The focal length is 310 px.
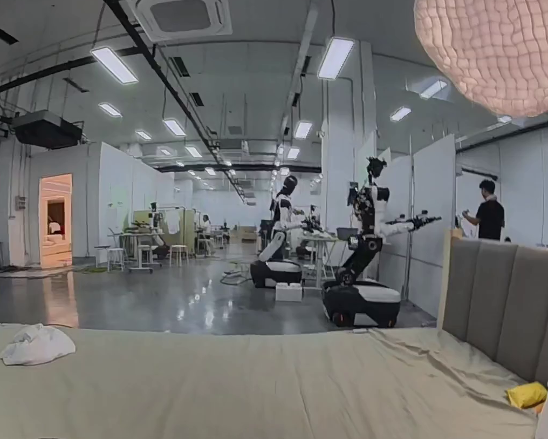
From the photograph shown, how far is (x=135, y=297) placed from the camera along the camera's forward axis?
11.758 feet

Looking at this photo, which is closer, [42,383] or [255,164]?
[42,383]

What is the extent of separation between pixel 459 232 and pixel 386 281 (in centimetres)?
314.0

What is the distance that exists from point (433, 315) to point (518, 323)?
2304 millimetres

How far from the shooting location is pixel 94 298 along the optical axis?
11.429ft

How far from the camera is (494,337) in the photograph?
0.709m

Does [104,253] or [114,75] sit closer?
[114,75]

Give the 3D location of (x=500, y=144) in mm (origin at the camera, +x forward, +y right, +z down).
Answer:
(6406, 5650, -2231)

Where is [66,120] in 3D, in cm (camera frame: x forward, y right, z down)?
(605.2, -475.9, -264.5)

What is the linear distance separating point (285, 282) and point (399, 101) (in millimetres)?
5284

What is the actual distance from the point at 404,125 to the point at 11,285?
29.217 ft

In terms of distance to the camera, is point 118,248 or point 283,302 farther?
point 118,248

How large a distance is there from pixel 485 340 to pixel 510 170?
7.503 metres

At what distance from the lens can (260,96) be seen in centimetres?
712.7

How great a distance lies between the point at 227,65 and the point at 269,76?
0.941 meters

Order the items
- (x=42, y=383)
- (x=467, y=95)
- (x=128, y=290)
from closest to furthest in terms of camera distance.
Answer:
1. (x=42, y=383)
2. (x=467, y=95)
3. (x=128, y=290)

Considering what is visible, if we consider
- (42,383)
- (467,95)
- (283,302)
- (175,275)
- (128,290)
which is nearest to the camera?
(42,383)

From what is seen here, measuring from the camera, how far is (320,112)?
6.855m

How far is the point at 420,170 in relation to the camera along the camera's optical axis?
3.162 meters

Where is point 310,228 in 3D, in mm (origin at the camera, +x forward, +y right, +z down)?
(4191, 504, 117)

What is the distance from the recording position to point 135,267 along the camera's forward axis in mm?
5638

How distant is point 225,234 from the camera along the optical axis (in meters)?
6.824

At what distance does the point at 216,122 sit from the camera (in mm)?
7756
